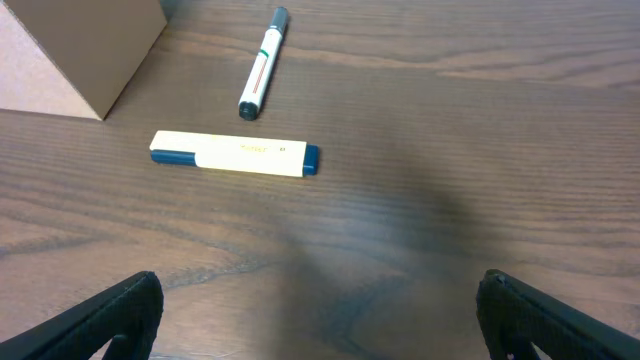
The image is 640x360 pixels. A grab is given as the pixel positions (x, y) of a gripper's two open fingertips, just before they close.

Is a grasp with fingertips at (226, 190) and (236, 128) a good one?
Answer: Yes

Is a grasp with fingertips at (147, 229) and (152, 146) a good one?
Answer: No

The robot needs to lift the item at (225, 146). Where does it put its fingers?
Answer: [[228, 185], [242, 133]]

